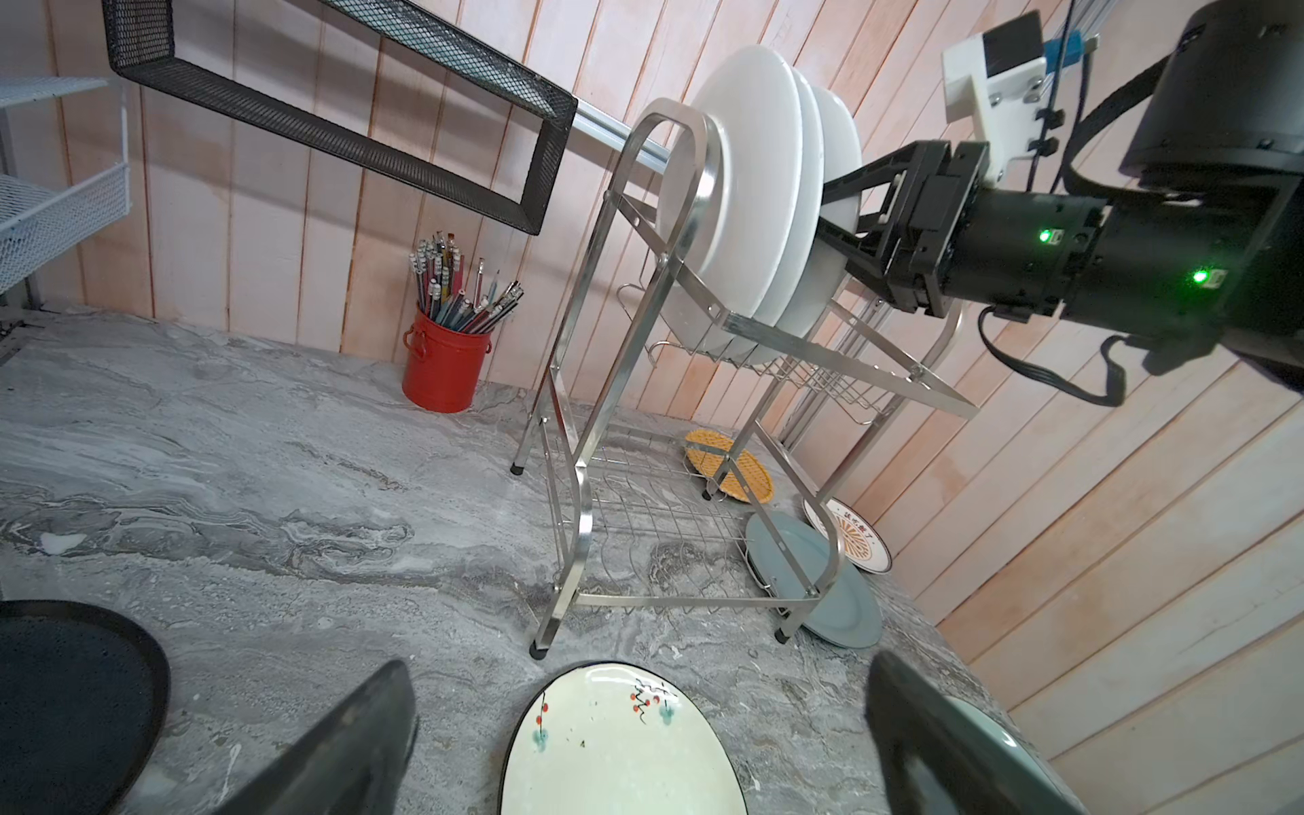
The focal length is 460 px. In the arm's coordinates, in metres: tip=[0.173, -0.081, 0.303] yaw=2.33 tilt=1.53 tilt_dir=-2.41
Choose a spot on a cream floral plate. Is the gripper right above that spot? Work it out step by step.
Cream floral plate: at (613, 748)
Going straight down, the gripper lands: below the image
Gap right in the image ≈ 0.108 m
Gap up in the image ≈ 0.144 m
Image right, in the arm's axes = (cos(yaw), sin(yaw)) = (cos(2.33), sin(2.33)) = (-0.688, 0.725)
Image up, in the arm's axes = (-sin(yaw), cos(yaw)) = (-0.725, -0.688)
Move = gap right × image right + gap up × image up = 0.108 × (-0.688, 0.725) + 0.144 × (-0.725, -0.688) = (-0.179, -0.021) m
Target = tip + move = (0.173, -0.081) + (-0.179, -0.021) = (-0.006, -0.102) m
Distance to move = √((-0.179)² + (-0.021)²) = 0.180 m
Lined up (within 0.02 m)? 0.180 ≥ 0.02, so no
